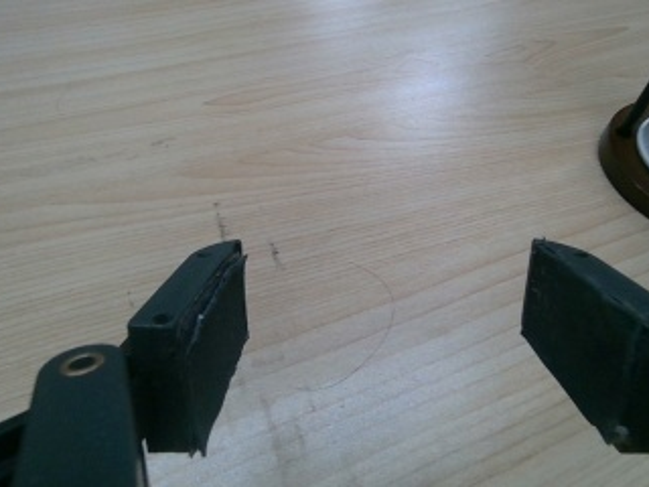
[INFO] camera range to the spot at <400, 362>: 17.2 centimetres
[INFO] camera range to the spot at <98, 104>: 26.1 centimetres
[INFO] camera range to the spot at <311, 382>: 16.7 centimetres
